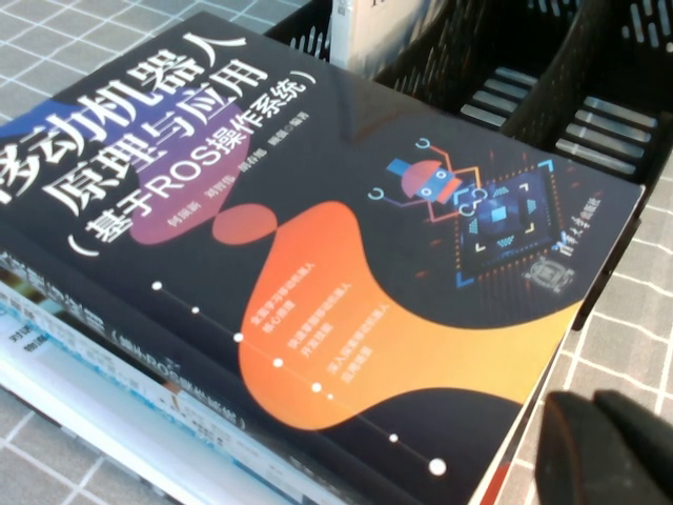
| pixel <263, 193> distance from lens (centimeters) | 26.0 |
| pixel <80, 149> distance from lens (centimeters) | 27.1 |
| pixel <444, 98> distance from lens (centimeters) | 50.9 |
| pixel <561, 327> distance from lens (centimeters) | 22.2 |
| pixel <564, 327> distance from lens (centimeters) | 22.2 |
| pixel <634, 426> distance from lens (centimeters) | 9.9 |
| depth reading for pixel <164, 381> (centimeters) | 24.1 |
